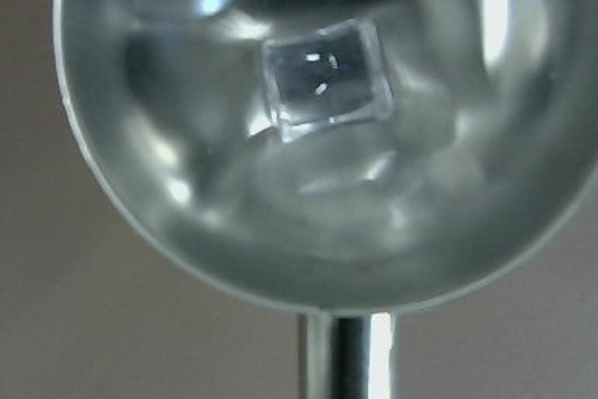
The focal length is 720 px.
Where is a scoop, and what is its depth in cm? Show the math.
Position in the image: (423, 13)
Edge pixels: (103, 186), (595, 186)
Size in the image = 595 − 103 = 492 px
Actual size ≈ 10.5 cm
Depth = focal length × actual size / size in the image = 720 × 10.5 / 492 = 15.4 cm
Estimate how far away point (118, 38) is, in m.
0.14
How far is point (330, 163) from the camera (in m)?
0.14
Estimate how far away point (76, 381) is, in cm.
31.0
